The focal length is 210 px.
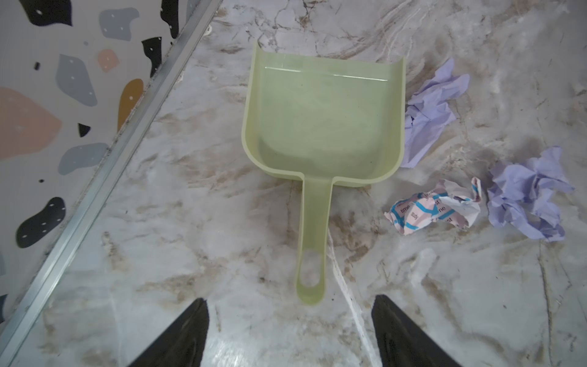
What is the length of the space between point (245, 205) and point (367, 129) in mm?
119

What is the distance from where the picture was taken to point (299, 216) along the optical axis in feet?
0.55

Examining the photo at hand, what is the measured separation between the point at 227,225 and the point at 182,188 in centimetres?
4.9

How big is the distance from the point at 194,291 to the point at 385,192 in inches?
6.59

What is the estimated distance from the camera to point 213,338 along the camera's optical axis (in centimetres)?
15.4

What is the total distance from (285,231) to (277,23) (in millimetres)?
180

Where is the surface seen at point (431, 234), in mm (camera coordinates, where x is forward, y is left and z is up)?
(162, -111, -30)

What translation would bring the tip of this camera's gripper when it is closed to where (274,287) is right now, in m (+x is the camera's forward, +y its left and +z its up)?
(0.064, 0.011, -0.017)

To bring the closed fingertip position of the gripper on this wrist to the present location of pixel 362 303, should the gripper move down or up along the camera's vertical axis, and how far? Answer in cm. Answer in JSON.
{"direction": "down", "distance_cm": 2.6}

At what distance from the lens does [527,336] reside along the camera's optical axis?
14.9 cm

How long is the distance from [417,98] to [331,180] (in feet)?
0.31

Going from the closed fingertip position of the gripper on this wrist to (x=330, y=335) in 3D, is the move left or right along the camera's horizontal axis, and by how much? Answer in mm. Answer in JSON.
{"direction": "right", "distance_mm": 31}

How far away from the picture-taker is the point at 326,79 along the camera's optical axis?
18.3 centimetres

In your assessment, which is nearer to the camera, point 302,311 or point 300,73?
point 302,311

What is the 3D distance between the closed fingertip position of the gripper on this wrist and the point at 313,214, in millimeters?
60

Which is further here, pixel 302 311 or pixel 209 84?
pixel 209 84

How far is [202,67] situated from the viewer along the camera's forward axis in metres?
0.19

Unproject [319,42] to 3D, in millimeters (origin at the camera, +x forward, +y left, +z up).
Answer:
(190, -28, 130)

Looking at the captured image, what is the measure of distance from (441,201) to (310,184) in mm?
98

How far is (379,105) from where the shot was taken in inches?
7.01

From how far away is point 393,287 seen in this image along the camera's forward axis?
156 mm

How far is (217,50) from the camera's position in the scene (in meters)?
0.19

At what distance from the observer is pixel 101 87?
198 millimetres

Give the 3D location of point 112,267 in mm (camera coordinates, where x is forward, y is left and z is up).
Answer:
(165, 142, -55)

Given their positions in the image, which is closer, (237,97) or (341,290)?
(341,290)
